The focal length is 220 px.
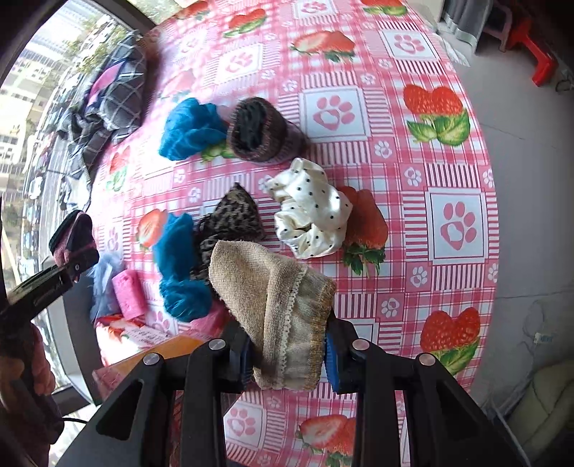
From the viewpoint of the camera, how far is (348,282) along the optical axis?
20.1 cm

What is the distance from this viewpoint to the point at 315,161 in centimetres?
20.9

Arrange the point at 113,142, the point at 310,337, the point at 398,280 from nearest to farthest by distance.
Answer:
the point at 310,337 < the point at 398,280 < the point at 113,142

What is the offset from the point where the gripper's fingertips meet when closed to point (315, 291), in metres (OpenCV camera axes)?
(0.010, -0.016, -0.032)

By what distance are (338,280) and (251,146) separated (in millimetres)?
142

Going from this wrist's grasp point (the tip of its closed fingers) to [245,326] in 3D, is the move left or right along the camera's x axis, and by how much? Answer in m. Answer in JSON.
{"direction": "left", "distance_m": 0.020}

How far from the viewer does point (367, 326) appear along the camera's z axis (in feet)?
0.645

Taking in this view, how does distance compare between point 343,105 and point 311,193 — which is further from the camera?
point 343,105

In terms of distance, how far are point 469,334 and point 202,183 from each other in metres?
0.349

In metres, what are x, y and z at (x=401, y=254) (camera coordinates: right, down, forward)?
(0.104, 0.009, 0.188)

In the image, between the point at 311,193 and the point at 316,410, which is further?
the point at 316,410

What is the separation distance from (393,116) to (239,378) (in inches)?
9.97

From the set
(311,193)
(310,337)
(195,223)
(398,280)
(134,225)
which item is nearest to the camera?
(310,337)

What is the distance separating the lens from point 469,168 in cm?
16.2

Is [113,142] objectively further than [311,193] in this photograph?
Yes

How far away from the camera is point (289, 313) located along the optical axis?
0.295 feet

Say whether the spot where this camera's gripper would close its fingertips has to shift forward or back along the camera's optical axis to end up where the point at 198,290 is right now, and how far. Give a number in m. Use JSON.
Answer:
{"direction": "forward", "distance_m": 0.039}

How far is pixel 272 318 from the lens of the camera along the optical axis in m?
0.088

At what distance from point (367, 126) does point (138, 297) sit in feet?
1.186

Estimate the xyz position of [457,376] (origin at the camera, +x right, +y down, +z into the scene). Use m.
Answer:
(0.192, 0.149, 0.164)

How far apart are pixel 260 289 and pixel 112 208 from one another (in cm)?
36.7

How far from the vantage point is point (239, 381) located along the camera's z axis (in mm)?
66

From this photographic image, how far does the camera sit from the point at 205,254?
0.193m

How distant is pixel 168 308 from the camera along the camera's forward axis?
0.575 feet

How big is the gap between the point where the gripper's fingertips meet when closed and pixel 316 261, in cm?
8.5

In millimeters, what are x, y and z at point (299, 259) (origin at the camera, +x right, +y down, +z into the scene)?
(9, 13, 211)

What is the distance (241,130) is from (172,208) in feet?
0.496
